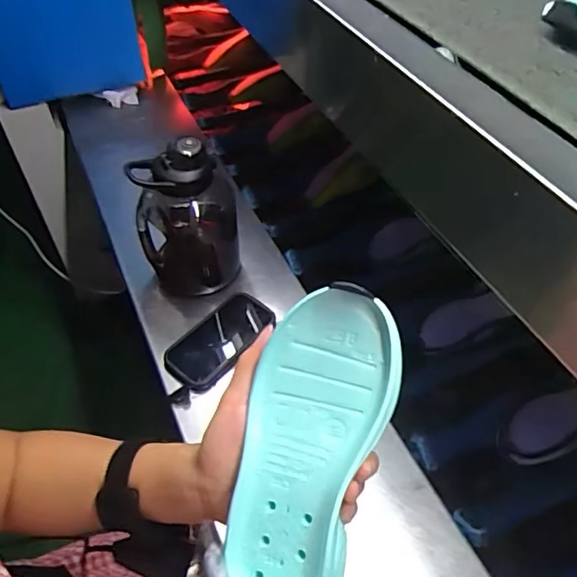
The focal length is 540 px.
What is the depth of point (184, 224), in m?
0.71
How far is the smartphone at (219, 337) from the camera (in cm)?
74.3
